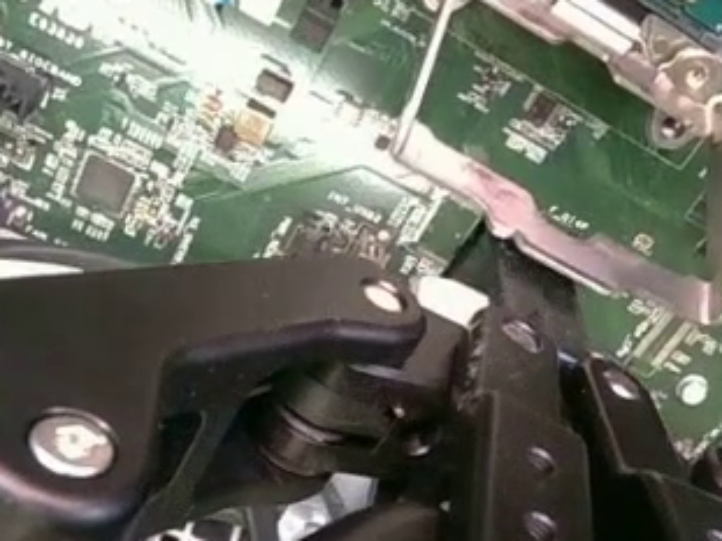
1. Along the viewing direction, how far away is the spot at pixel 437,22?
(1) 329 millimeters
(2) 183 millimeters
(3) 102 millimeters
2
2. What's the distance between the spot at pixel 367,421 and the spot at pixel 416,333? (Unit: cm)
1.3 centimeters.
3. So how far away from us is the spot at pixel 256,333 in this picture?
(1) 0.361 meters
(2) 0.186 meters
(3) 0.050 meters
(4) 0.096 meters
4
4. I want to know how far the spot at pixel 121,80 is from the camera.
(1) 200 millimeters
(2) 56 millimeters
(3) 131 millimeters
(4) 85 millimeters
1
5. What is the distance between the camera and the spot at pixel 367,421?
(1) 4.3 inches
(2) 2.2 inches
1
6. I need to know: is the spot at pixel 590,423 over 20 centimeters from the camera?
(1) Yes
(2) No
2
